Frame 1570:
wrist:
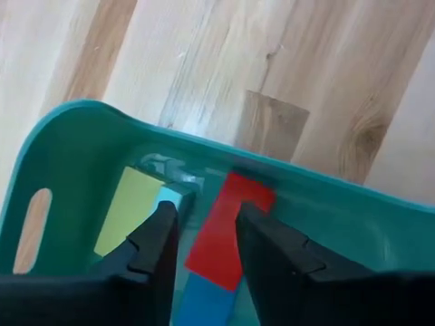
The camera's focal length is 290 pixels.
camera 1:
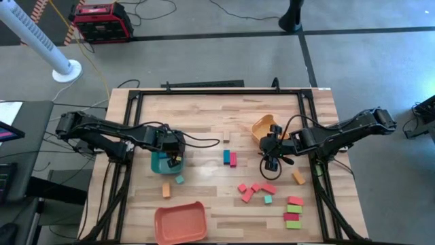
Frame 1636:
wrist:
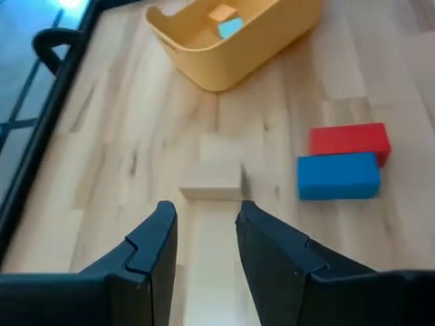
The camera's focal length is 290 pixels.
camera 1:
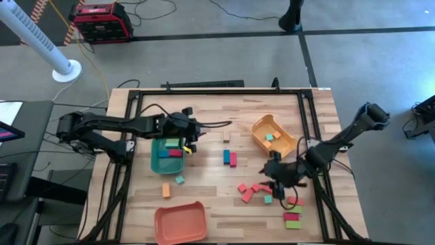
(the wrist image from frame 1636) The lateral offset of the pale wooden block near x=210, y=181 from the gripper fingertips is 1.8 cm to the right.
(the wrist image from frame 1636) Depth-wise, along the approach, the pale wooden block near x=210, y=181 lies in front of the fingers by 15.7 cm.
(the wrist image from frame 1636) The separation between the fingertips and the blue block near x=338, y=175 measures 17.8 cm.
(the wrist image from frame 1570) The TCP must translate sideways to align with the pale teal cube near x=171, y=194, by 1.4 cm to the left.
